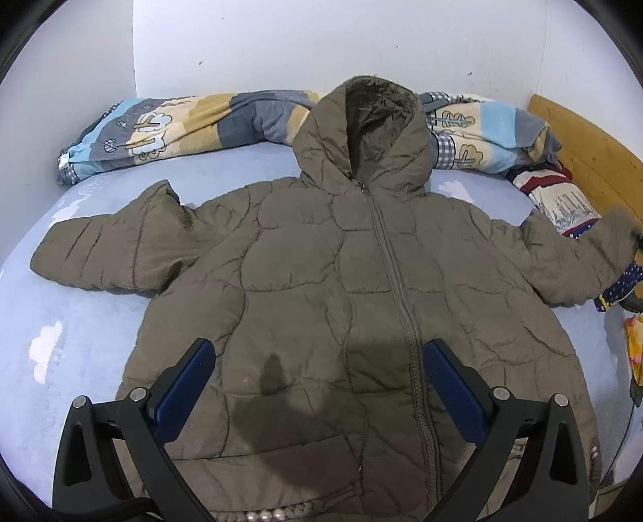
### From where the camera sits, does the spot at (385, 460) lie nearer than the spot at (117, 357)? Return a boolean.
true

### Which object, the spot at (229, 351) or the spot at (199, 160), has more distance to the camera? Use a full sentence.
Between the spot at (229, 351) and the spot at (199, 160), the one lying at greater depth is the spot at (199, 160).

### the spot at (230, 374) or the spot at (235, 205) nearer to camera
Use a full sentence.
Between the spot at (230, 374) and the spot at (235, 205), the one more in the foreground is the spot at (230, 374).

